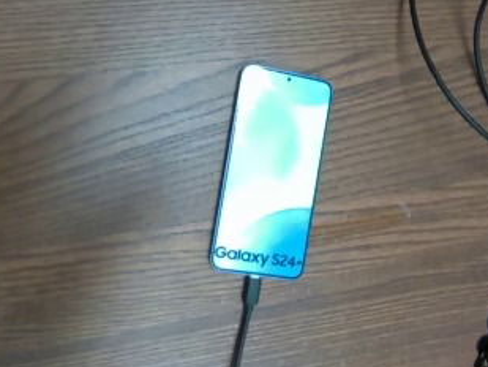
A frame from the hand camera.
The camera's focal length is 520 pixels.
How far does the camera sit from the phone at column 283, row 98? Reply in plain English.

Roughly 398 mm.

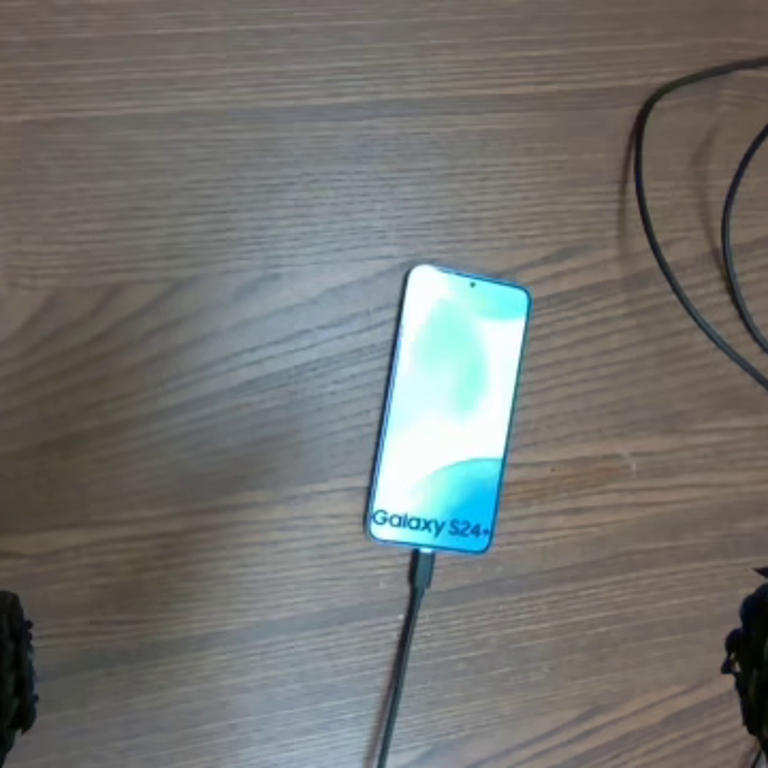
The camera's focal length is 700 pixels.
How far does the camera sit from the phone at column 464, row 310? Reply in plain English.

Roughly 398 mm.

